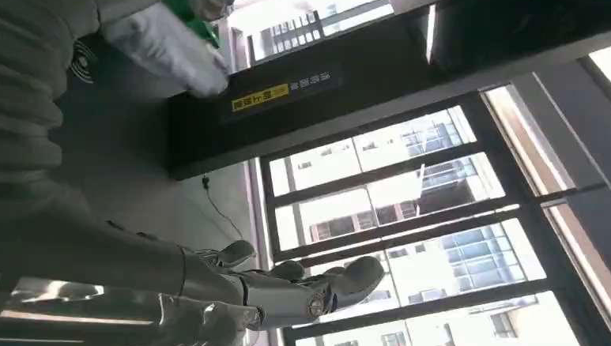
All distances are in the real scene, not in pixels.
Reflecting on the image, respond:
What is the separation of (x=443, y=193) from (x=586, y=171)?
3.379ft

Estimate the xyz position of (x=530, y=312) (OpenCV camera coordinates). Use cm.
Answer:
(169.0, 105.0, 257.6)

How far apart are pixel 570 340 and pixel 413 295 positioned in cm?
107.4

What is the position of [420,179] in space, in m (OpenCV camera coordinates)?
(1.099, 0.067, 3.325)

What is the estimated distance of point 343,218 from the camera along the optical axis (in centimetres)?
341.2

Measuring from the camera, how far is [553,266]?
2608mm

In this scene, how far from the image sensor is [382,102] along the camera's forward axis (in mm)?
481

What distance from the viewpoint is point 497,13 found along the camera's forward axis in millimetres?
481

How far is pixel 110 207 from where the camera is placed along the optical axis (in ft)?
1.238

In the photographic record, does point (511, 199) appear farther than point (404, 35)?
Yes

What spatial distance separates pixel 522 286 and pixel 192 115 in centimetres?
295.8

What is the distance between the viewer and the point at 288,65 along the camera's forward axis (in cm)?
53.9

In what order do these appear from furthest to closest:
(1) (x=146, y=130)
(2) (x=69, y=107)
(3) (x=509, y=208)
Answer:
(3) (x=509, y=208)
(1) (x=146, y=130)
(2) (x=69, y=107)

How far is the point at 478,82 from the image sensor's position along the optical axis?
0.478 metres

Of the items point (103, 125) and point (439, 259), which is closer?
point (103, 125)

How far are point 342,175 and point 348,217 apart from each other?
463mm

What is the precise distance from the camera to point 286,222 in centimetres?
357.0

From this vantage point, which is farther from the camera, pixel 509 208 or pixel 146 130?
pixel 509 208

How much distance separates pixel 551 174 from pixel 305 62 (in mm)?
3103

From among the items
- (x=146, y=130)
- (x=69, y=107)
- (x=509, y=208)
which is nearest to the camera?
(x=69, y=107)

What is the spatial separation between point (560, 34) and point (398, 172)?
3.019m

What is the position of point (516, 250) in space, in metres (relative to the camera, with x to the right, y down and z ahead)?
(1.709, 0.633, 2.794)

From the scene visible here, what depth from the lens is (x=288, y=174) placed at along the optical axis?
12.463ft
